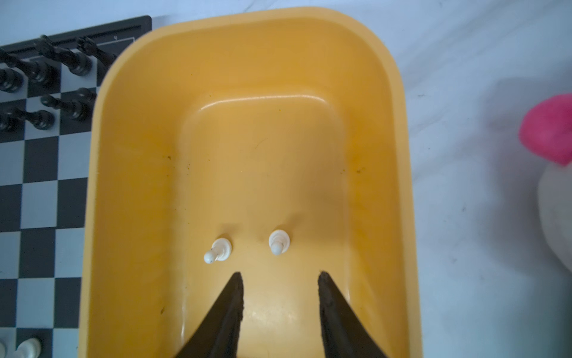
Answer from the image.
would 30 millimeters of forward travel leave the gripper short of the yellow tray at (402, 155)
Write 1 for yes and 0 for no.
Answer:
0
alignment move for the yellow tray? Roughly is fine. Reply in plain English.
Answer:
In the plane perpendicular to the gripper's axis, the tool must move to align with the yellow tray by 55 millimeters right and 53 millimeters up.
Compute the depth of the white pawn in camera coordinates. Roughly is fine. Reply in plain English.
Answer:
Measured from the camera, the white pawn is 138 millimeters away.
Which direction and how far sideways to align the fingertips with the white pawn? Roughly is fine. Reply in plain English.
Answer:
The left/right gap between the gripper fingers and the white pawn measures 2 millimeters right.
